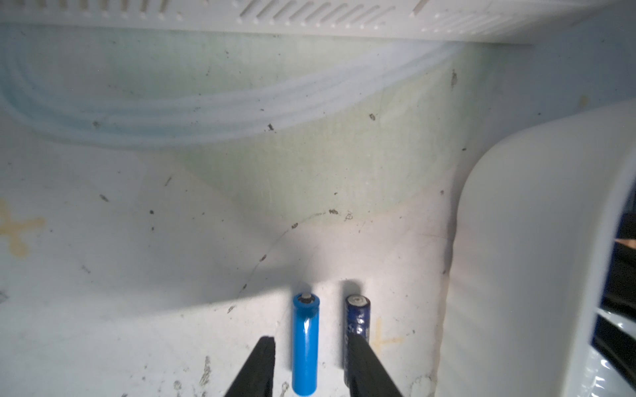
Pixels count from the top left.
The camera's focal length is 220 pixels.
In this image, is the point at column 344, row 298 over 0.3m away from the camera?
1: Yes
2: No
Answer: 2
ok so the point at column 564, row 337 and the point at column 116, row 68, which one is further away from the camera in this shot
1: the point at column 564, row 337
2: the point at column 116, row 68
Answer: 2
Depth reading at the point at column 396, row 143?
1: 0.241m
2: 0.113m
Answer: 2
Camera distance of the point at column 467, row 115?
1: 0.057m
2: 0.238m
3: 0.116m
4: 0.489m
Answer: 3
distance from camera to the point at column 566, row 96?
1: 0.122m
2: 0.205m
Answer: 1
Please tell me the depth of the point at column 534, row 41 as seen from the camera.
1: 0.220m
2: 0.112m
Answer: 2
